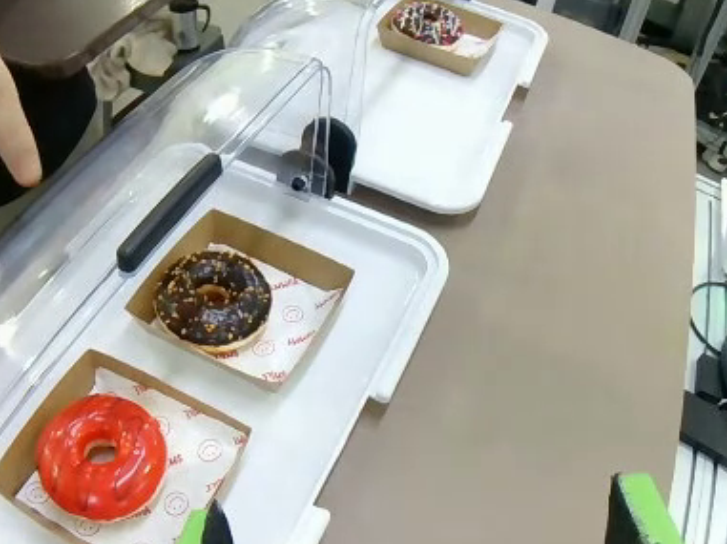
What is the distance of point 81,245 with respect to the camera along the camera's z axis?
1.137ft

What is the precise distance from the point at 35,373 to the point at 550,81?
2.540 ft

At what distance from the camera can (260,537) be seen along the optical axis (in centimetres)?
43.8

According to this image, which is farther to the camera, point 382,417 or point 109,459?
point 382,417

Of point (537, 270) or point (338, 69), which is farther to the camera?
point (537, 270)

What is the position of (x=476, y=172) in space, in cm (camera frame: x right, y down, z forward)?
(11.4, -10.1, 69.4)

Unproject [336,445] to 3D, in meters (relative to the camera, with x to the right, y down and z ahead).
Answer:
(-0.019, 0.125, 0.487)

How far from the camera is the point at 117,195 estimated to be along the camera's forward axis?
376mm

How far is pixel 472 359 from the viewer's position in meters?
0.571

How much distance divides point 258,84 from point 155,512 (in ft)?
1.000

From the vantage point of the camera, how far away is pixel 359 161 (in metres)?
0.702

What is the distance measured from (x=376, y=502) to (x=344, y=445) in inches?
1.90

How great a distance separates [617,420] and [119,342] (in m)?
0.417

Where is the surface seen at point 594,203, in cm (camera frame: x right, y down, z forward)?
(25.4, -7.7, 73.0)

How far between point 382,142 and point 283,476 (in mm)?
392

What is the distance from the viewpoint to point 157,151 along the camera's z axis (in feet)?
1.353

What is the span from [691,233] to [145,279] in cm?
58.4

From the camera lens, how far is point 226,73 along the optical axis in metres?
0.486

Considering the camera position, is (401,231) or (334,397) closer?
(334,397)

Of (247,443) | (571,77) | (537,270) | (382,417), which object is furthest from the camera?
(571,77)

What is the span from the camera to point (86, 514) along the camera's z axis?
1.331ft

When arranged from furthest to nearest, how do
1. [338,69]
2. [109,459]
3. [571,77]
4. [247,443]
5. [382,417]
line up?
[571,77]
[338,69]
[382,417]
[247,443]
[109,459]

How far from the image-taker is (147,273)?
56.1 cm
